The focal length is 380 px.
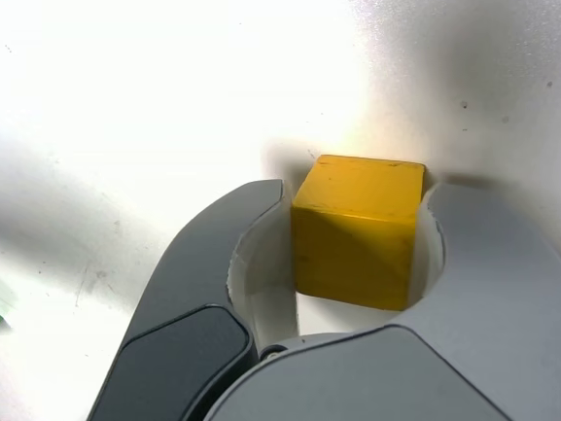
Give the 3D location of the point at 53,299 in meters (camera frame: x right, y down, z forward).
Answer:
(-0.185, 0.073, 0.309)

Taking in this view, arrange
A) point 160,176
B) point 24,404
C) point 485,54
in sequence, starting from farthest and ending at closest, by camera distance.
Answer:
point 24,404
point 160,176
point 485,54

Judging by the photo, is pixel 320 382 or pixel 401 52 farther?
pixel 401 52

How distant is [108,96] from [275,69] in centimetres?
8.3

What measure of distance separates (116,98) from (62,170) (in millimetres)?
69

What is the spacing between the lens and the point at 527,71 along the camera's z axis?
0.113m

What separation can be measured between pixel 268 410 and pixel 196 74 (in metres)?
0.133

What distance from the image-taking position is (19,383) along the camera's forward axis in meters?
0.475

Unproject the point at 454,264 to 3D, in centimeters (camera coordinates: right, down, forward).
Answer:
(3.4, 1.1, 7.2)

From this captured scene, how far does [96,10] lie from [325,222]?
124 millimetres

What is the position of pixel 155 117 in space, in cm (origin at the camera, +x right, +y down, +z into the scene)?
(-5.6, -4.2, 17.1)

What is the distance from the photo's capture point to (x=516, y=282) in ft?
0.220

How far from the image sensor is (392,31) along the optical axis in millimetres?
120

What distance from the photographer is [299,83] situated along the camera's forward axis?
0.459 feet

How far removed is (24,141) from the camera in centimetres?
21.0

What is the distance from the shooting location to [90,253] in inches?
9.92

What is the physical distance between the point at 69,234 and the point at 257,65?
0.180m

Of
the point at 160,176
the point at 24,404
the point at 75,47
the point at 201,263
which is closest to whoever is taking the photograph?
the point at 201,263

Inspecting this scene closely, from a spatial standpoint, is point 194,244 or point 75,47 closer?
point 194,244

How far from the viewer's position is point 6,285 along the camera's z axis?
323mm

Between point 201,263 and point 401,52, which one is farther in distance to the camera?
point 401,52

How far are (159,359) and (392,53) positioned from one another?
0.112 m

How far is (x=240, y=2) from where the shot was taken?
0.131 metres
